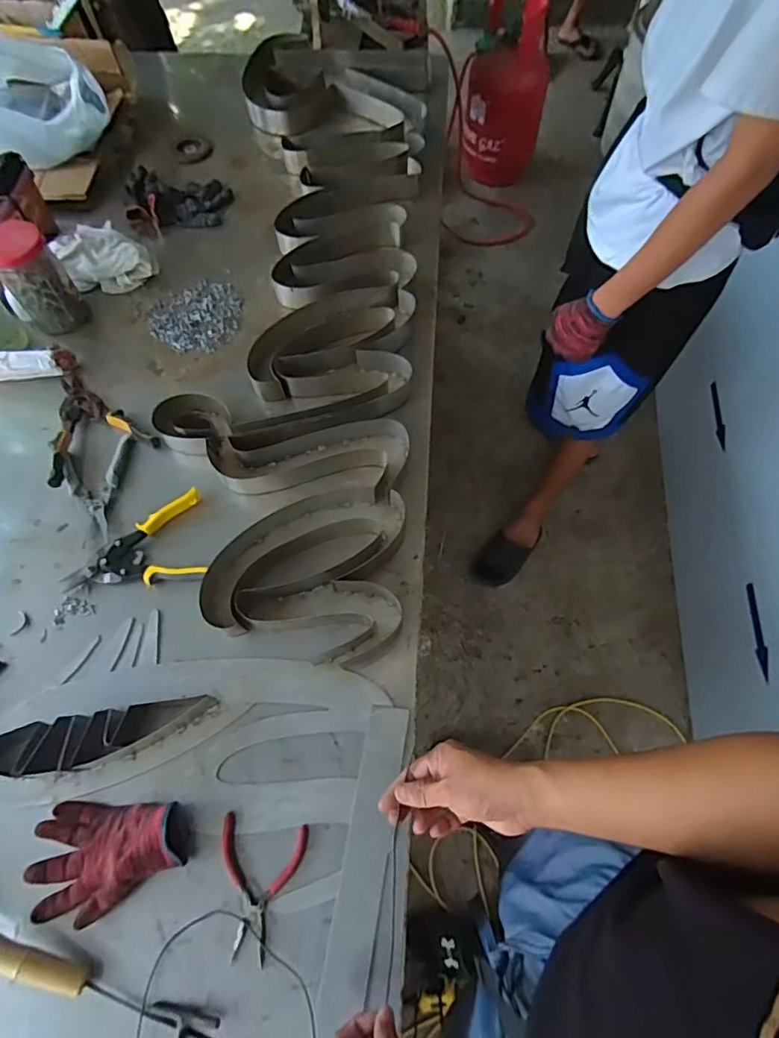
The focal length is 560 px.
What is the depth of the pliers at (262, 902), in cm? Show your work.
Opposite edges: (229, 811), (263, 967)
Physical size across the view ≈ 19.0 cm
Size in pixels = sqrt((263 - 229)^2 + (967 - 811)^2) = 160 px
Depth = focal length * physical size / size in pixels = 560 * 19.0 / 160 = 66.5 cm
